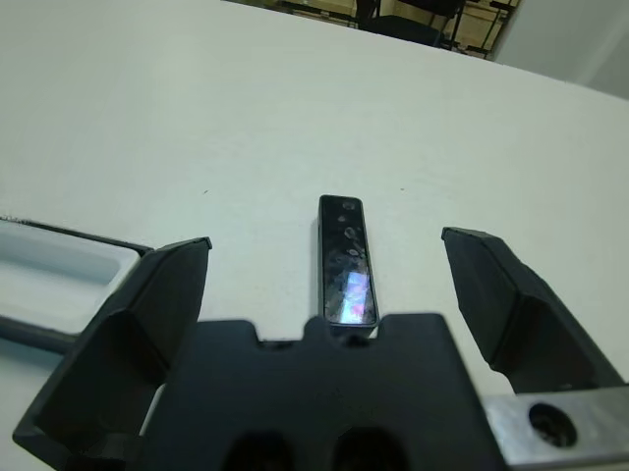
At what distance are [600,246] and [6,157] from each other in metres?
0.427

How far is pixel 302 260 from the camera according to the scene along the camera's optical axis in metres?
0.170

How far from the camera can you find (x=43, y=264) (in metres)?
0.139

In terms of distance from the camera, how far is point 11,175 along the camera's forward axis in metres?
0.181

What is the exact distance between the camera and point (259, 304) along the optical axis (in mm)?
149

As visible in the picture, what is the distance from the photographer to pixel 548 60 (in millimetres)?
1952

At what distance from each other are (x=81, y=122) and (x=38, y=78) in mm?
103

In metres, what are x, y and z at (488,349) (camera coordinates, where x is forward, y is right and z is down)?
(0.085, 0.048, 0.029)

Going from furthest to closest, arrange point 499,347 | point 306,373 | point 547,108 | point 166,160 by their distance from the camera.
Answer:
point 547,108, point 166,160, point 499,347, point 306,373

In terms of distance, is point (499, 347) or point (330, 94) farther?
point (330, 94)

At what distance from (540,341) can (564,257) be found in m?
0.172

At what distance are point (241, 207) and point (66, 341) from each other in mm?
113

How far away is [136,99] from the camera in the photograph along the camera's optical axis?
256 mm

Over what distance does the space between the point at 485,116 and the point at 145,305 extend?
0.382 meters

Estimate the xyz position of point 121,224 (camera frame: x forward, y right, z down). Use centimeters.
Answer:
(16.9, -11.8, -1.6)

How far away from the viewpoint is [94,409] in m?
0.062

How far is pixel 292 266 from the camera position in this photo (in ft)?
0.546

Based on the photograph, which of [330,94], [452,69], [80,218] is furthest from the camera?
[452,69]

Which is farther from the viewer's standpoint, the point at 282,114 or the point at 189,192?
the point at 282,114

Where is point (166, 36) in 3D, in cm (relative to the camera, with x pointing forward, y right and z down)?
(35.5, -19.5, -26.6)

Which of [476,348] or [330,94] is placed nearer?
[476,348]

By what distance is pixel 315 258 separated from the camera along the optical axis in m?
0.172

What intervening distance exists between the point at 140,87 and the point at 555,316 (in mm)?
348
